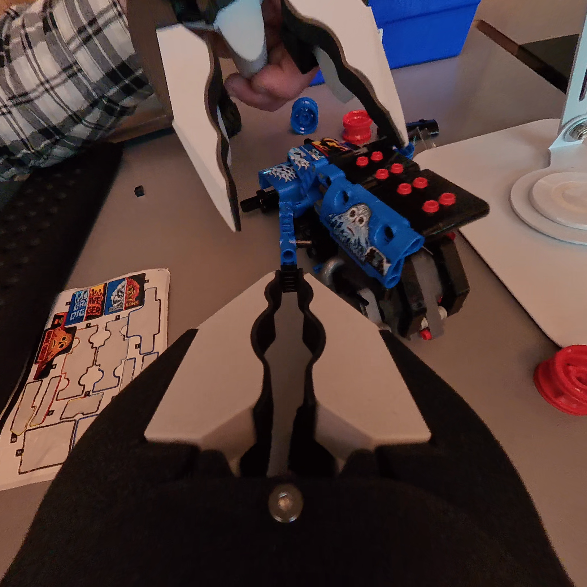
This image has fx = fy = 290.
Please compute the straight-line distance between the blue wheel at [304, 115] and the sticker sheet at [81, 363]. approximately 32.4 cm
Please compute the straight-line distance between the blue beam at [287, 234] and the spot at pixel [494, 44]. approximately 48.4 cm
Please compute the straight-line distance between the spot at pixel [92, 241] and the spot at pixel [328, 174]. approximately 24.9 cm
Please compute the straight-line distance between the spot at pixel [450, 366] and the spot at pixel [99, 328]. approximately 24.5 cm
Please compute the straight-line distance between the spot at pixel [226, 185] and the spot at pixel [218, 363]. approximately 11.2 cm
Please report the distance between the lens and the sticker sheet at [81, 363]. approximately 20.2 cm
